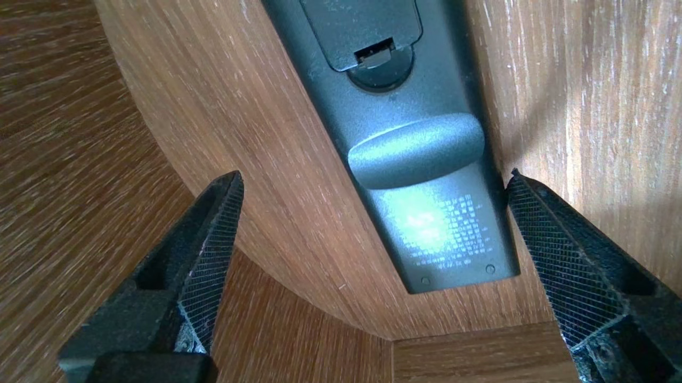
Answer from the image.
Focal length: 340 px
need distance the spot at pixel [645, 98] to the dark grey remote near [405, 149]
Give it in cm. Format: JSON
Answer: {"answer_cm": 8.4}
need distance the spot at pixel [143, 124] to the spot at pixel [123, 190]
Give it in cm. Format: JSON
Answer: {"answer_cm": 3.1}
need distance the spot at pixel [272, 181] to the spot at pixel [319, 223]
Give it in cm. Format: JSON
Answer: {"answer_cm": 3.1}
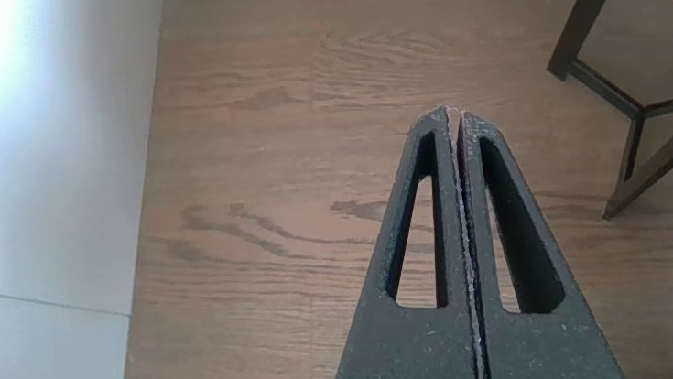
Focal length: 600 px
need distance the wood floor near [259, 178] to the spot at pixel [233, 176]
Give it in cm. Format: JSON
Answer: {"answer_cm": 3.6}
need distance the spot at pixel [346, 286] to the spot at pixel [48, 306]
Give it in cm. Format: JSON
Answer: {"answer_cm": 33.6}
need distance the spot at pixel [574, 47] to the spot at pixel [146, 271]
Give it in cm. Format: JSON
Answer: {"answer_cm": 63.5}
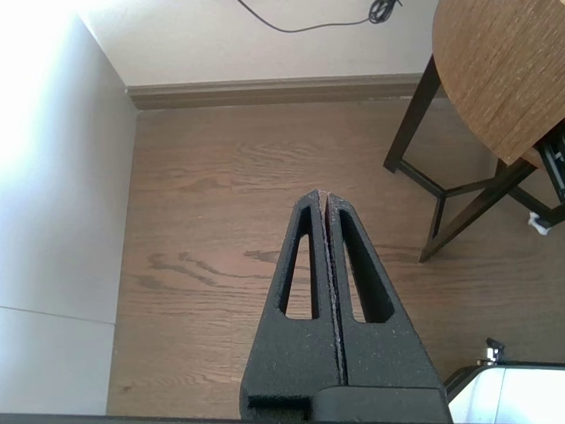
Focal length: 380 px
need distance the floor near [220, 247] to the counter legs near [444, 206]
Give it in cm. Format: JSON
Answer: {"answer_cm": 47.1}
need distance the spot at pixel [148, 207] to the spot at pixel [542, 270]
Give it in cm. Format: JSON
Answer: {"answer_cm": 84.2}
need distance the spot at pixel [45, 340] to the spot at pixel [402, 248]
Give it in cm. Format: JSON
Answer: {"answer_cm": 65.3}
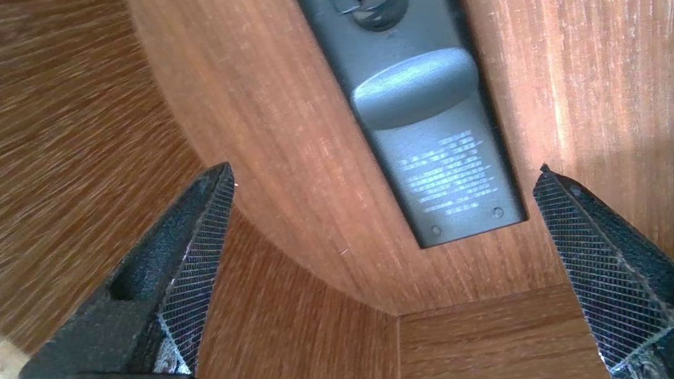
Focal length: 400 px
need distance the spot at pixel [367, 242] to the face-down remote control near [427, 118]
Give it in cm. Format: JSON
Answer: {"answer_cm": 8.8}
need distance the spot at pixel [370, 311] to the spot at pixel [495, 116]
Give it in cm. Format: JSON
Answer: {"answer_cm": 14.1}
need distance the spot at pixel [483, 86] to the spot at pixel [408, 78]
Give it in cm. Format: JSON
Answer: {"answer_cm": 2.9}
